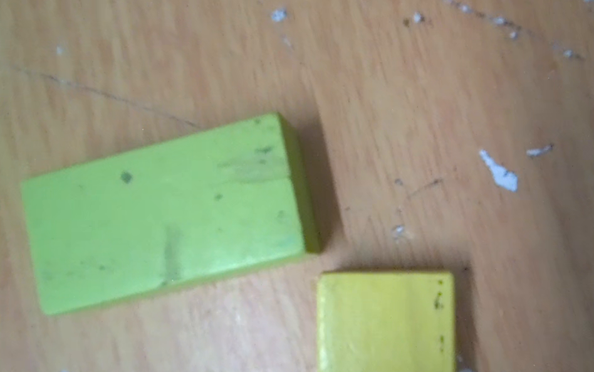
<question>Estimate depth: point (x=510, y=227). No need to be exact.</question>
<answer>9 centimeters.</answer>
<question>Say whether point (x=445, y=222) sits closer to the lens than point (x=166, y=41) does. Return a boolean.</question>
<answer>True</answer>
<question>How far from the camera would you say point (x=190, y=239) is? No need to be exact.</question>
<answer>9 centimeters.</answer>
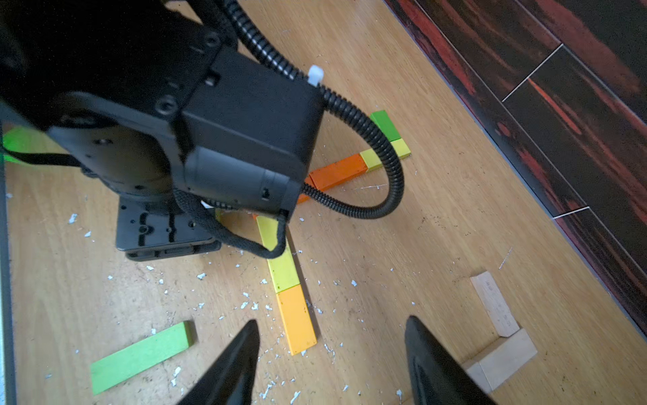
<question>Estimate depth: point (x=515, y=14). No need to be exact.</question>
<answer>39 centimeters.</answer>
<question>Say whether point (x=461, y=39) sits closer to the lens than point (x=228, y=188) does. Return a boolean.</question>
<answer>False</answer>
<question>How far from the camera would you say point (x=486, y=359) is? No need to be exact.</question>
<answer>28 centimeters.</answer>
